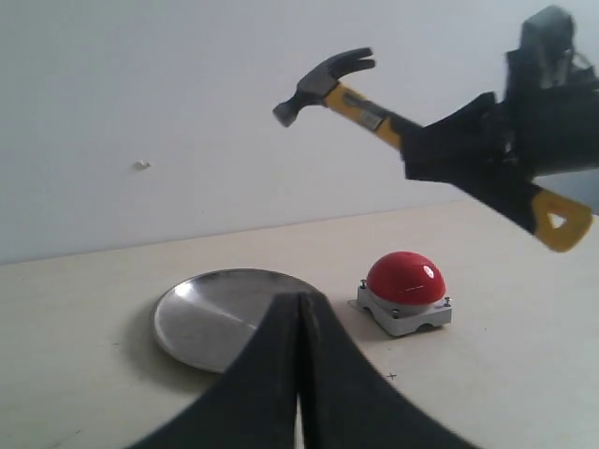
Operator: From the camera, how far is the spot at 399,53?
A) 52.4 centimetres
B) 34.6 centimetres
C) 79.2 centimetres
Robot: C) 79.2 centimetres
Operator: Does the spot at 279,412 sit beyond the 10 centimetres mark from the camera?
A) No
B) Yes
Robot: A) No
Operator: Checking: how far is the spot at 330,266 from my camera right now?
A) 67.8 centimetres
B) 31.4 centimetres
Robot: A) 67.8 centimetres
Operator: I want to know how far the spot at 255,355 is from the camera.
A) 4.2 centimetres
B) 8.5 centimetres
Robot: B) 8.5 centimetres
